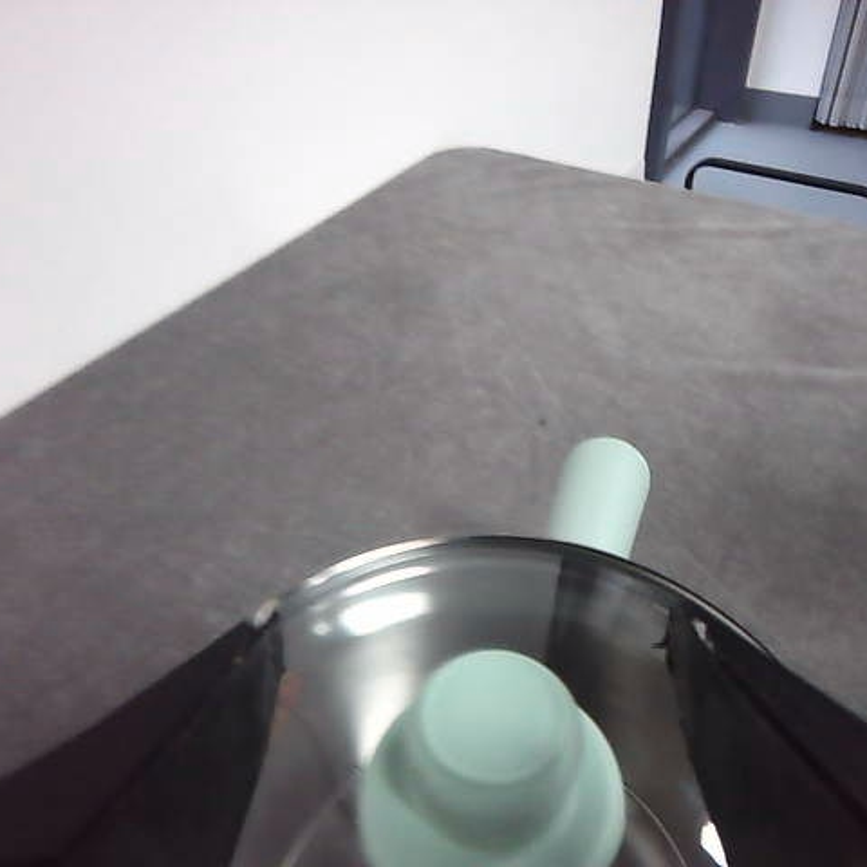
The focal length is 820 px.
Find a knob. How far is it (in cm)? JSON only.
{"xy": [494, 754], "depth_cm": 14.1}
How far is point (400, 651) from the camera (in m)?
0.231
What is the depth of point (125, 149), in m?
0.519
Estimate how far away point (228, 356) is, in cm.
54.7
